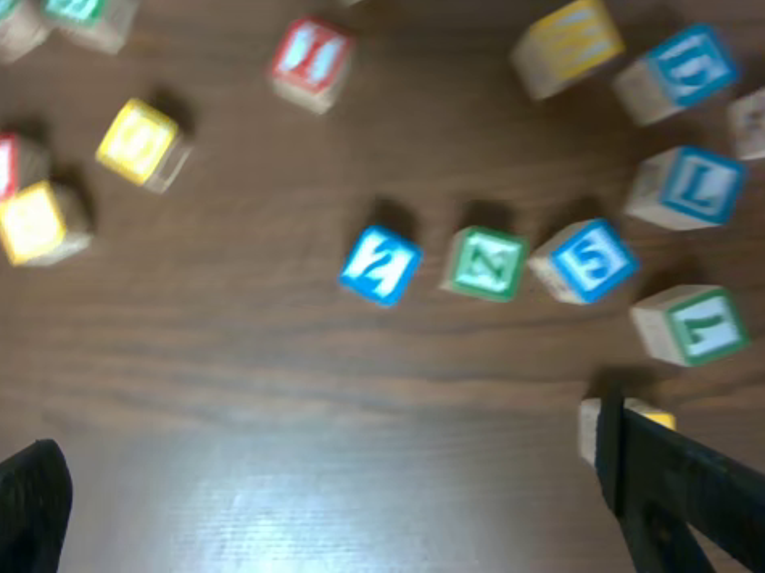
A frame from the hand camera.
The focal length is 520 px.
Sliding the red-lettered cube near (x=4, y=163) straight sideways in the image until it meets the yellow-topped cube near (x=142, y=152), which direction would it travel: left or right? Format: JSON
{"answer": "right"}
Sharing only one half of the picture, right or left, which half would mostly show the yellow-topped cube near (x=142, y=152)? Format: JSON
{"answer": "left"}
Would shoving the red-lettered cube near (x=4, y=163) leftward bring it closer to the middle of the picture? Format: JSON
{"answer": "no"}
